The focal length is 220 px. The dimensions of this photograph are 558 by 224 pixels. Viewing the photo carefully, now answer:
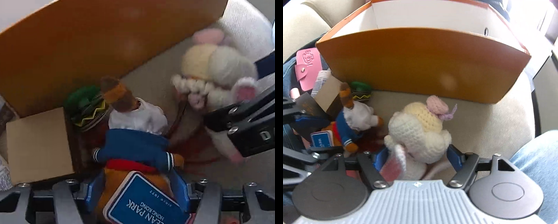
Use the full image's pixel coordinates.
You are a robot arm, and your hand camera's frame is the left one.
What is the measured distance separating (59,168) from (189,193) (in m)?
0.088

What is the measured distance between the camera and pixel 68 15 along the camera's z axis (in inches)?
5.10

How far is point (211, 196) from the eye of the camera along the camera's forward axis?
0.279ft

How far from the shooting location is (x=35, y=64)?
0.458ft

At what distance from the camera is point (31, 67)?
0.456ft

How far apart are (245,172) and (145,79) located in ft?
0.470

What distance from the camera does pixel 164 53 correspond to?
9.64 inches

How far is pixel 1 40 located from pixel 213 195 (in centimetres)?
14.1

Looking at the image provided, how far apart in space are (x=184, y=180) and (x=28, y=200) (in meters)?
0.079

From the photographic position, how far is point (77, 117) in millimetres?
182

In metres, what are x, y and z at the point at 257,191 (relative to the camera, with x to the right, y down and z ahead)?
(0.055, 0.035, 0.084)

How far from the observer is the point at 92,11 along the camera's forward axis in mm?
141

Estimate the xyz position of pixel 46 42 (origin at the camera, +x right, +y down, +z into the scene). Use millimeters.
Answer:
(-61, -47, 133)

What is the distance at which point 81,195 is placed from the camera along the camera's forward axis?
97 millimetres

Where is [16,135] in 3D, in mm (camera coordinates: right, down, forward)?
(-94, 17, 151)

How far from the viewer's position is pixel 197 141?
20.5 cm
